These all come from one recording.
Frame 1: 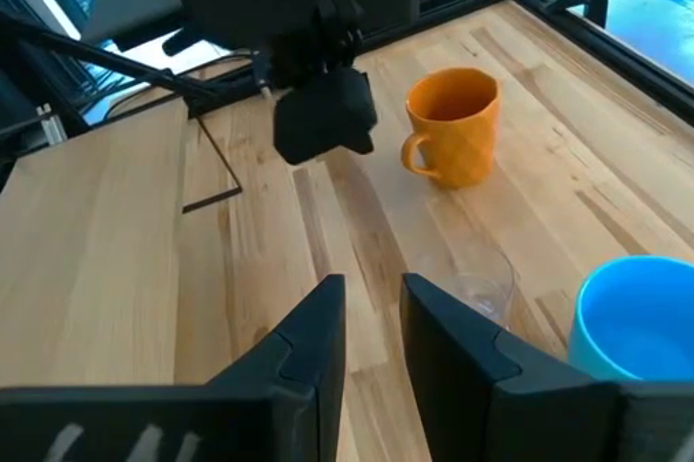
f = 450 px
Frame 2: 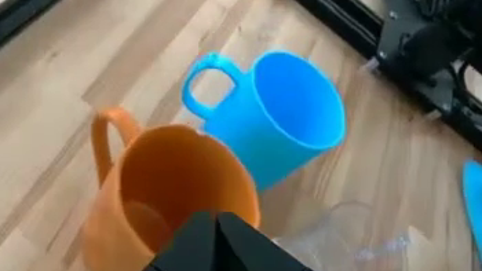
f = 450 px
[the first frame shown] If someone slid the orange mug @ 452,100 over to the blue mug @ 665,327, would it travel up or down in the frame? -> Down.
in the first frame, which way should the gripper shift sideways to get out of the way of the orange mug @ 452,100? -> Left.
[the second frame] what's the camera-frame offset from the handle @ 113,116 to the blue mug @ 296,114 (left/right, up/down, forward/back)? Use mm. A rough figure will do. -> Right 139 mm, up 11 mm, forward 111 mm.
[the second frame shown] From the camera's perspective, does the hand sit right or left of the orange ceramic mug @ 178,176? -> Right.
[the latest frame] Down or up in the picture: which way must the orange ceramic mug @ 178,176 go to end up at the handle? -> Up.
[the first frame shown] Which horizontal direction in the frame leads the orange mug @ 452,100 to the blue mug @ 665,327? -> Right.
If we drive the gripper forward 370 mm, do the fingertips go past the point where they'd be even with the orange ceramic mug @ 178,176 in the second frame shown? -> Yes.
